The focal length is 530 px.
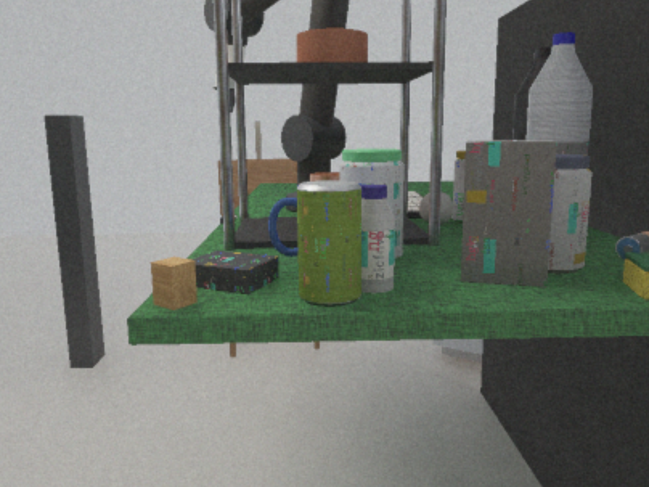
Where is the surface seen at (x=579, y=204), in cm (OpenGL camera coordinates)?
(30.2, 4.6, -63.4)

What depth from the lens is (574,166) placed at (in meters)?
0.62

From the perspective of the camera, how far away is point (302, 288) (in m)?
0.55

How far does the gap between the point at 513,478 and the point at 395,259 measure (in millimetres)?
1128

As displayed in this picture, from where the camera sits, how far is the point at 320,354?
7.861 ft

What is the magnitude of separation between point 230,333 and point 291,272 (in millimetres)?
167

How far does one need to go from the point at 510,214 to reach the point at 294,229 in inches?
16.15

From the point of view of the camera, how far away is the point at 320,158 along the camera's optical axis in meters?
1.16

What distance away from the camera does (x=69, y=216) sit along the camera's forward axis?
213.9cm

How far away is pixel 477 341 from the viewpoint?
2154 millimetres

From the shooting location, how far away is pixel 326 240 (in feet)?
1.71

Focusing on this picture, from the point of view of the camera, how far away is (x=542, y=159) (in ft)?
1.88

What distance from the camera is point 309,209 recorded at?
1.713ft

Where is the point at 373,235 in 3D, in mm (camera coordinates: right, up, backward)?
(52, 9, -571)

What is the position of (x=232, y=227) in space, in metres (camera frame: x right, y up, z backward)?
(-0.139, 0.025, -0.796)

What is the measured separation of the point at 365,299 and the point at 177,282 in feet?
0.63
